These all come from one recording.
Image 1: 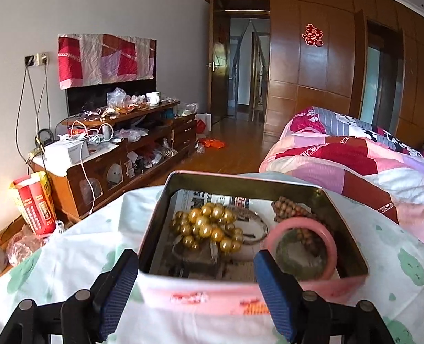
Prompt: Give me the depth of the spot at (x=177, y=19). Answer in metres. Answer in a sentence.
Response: The picture puts the spot at (x=177, y=19) at a depth of 2.00 metres.

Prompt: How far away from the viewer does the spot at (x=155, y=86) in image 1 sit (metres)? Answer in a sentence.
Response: The picture puts the spot at (x=155, y=86) in image 1 at a depth of 1.75 metres.

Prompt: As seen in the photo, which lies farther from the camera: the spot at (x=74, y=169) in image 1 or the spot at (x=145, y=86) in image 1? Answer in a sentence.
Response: Seen from the camera, of the spot at (x=74, y=169) in image 1 and the spot at (x=145, y=86) in image 1 the further one is the spot at (x=145, y=86) in image 1.

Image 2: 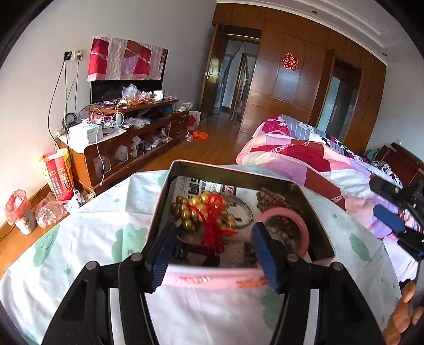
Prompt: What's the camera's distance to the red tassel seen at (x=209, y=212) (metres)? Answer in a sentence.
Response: Measured from the camera, the red tassel seen at (x=209, y=212) is 0.15 metres away.

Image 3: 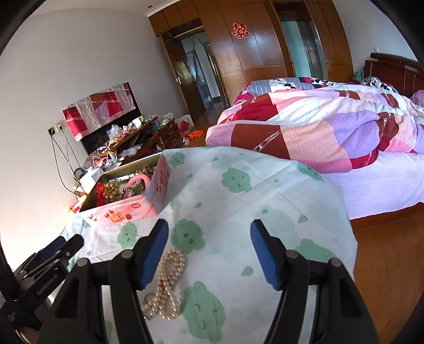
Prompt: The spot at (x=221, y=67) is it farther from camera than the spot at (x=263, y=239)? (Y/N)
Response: Y

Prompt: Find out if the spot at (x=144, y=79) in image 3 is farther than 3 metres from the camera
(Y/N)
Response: N

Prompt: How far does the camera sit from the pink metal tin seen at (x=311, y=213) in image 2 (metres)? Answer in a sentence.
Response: From the lens, the pink metal tin seen at (x=311, y=213) in image 2 is about 0.19 metres away.

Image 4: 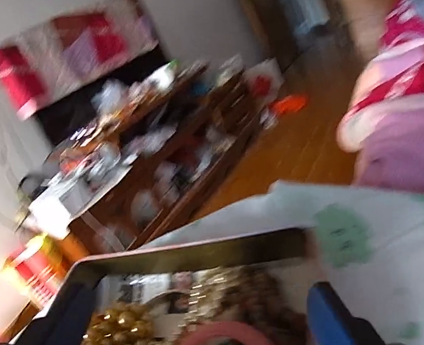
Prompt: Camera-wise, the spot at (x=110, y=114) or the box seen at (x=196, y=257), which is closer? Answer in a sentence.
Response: Looking at the spot at (x=110, y=114) and the box seen at (x=196, y=257), the camera sits closer to the box seen at (x=196, y=257).

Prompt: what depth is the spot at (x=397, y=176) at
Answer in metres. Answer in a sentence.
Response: From where the picture was taken, the spot at (x=397, y=176) is about 0.37 metres away.

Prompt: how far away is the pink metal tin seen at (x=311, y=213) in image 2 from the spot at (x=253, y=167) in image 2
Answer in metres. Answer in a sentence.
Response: As the crow flies, the spot at (x=253, y=167) in image 2 to the pink metal tin seen at (x=311, y=213) in image 2 is 0.17 metres.

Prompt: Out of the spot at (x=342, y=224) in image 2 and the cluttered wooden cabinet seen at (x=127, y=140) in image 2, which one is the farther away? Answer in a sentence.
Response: Of the spot at (x=342, y=224) in image 2 and the cluttered wooden cabinet seen at (x=127, y=140) in image 2, the more remote from the camera is the cluttered wooden cabinet seen at (x=127, y=140) in image 2.

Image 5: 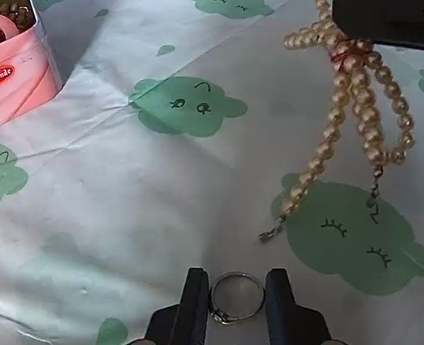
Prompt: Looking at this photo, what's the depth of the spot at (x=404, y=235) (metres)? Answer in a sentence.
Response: The range from the camera to the spot at (x=404, y=235) is 0.13 metres.

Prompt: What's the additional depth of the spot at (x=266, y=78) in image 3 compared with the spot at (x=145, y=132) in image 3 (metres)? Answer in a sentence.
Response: The distance from the camera to the spot at (x=266, y=78) in image 3 exceeds that to the spot at (x=145, y=132) in image 3 by 0.58 metres.

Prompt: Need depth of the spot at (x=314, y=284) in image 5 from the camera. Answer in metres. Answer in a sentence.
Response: The estimated depth of the spot at (x=314, y=284) in image 5 from the camera is 0.12 metres.

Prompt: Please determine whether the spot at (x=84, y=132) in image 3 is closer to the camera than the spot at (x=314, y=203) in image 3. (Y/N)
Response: N

